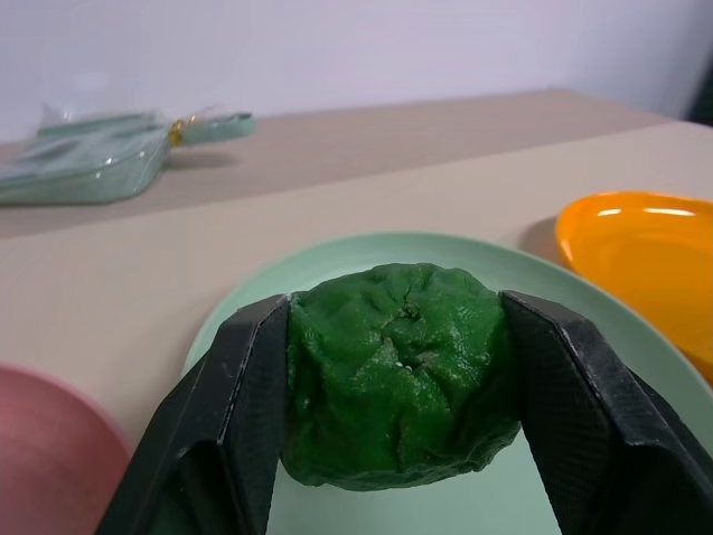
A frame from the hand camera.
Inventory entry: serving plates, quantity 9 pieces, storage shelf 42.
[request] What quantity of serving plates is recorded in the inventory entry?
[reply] 9 pieces
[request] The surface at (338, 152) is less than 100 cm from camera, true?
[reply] yes
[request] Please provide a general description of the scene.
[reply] A black gripper holds a lumpy, dark green object above a pale green plate on a light-coloured table. A pink dish and an orange dish are partly visible at either side. A pale green item in clear plastic wrapping, fastened with a gold tie, lies farther back on the table.
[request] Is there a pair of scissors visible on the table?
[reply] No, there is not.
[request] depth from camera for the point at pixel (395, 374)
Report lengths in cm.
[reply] The range from the camera to the point at pixel (395, 374) is 8.1 cm.
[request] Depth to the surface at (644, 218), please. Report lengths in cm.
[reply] The depth at the surface at (644, 218) is 32.5 cm.
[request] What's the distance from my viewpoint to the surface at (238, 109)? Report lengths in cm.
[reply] The surface at (238, 109) appears at a camera distance of 46.8 cm.
